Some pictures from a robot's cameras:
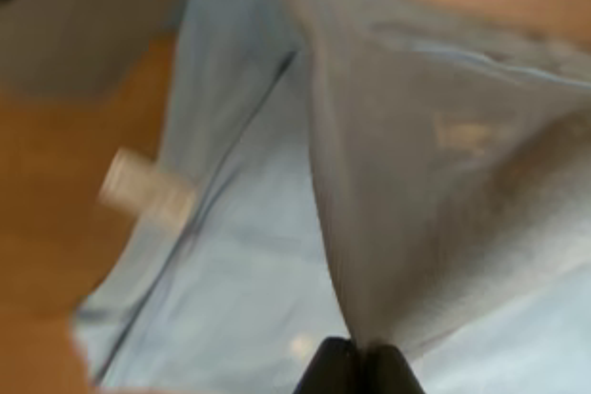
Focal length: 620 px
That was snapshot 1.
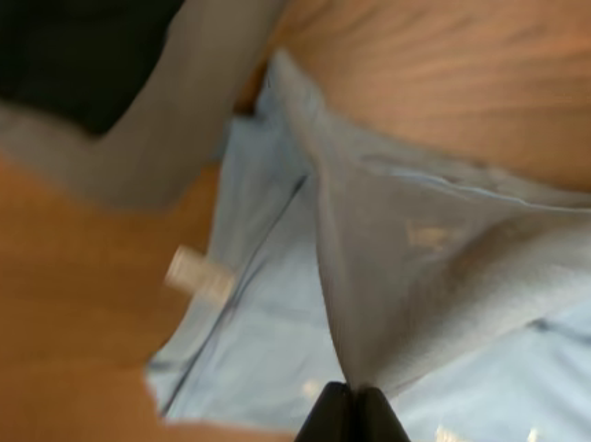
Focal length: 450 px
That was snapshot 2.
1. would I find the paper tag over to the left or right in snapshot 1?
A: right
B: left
B
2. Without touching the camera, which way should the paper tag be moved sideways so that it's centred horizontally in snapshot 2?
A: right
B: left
A
